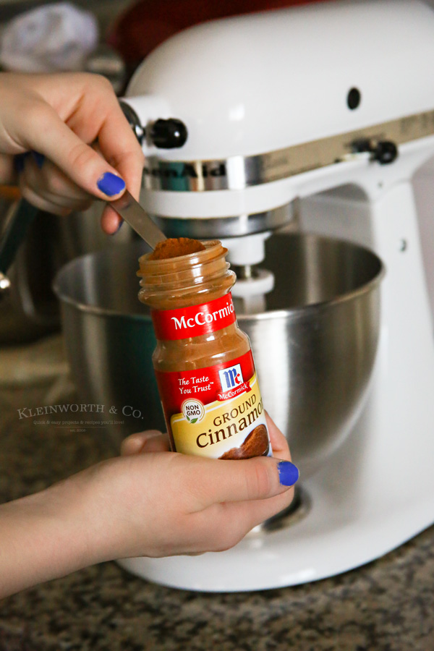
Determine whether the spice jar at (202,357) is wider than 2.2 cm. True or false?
True
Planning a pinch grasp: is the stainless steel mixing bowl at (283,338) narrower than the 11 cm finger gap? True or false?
False
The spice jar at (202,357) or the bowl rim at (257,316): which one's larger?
The bowl rim
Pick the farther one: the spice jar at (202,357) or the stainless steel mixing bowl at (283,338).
The stainless steel mixing bowl
